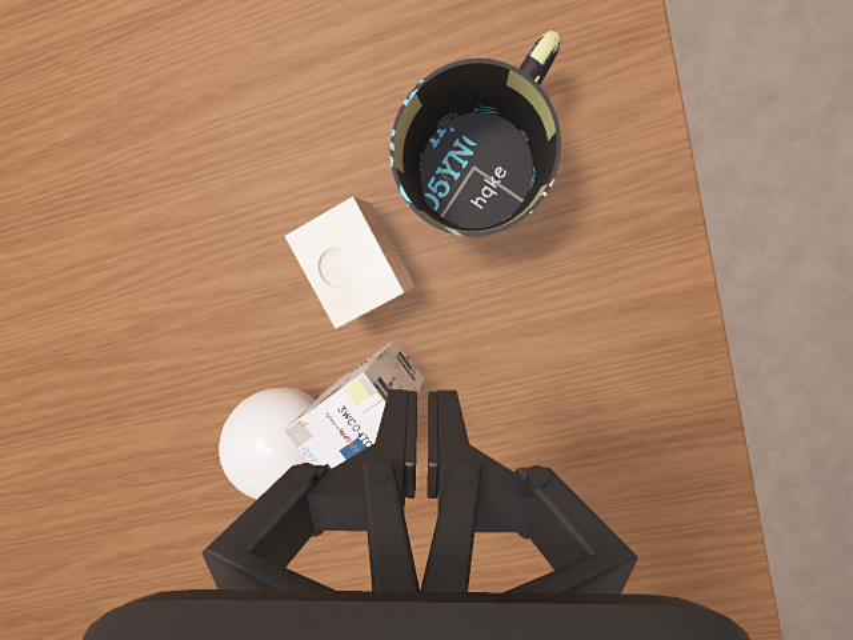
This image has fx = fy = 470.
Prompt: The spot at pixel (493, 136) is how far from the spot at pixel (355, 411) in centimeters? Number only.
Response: 18.3

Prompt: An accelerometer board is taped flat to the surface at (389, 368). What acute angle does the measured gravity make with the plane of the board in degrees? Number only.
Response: 0

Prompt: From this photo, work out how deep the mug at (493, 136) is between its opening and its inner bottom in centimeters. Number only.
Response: 6.7

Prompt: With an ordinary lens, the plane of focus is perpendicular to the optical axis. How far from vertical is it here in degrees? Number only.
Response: 79

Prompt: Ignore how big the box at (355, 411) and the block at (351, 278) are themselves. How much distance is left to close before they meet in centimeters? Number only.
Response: 2.5

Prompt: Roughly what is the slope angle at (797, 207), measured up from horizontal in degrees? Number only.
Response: 0

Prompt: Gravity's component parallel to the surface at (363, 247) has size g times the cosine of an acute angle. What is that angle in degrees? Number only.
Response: 90

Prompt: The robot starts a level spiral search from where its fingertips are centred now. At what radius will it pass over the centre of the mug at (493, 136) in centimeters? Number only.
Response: 8.8

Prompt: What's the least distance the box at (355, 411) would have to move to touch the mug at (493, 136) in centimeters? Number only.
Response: 7.9

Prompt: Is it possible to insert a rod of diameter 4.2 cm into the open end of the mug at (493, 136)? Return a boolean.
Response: True

